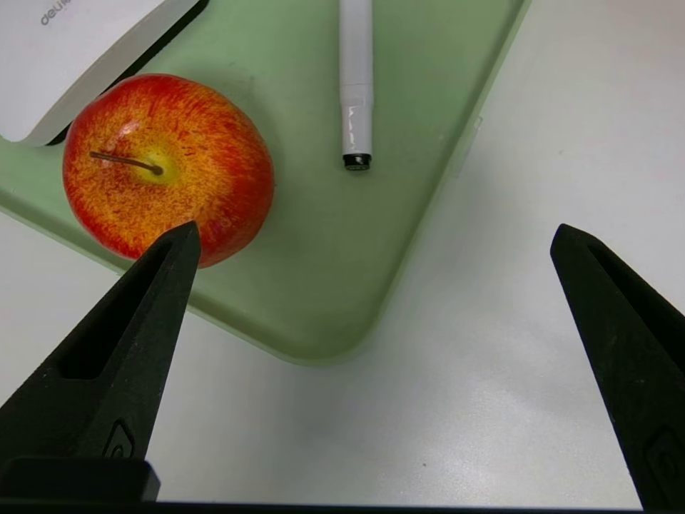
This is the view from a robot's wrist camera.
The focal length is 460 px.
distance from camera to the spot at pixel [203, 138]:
0.163m
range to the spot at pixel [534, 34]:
0.215m
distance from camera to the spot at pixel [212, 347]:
0.233m
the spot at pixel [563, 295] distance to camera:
0.210m
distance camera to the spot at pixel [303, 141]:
0.227m
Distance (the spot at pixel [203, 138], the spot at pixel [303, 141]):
0.072m
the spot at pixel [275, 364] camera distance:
0.228m
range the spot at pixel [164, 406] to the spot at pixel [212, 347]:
0.041m
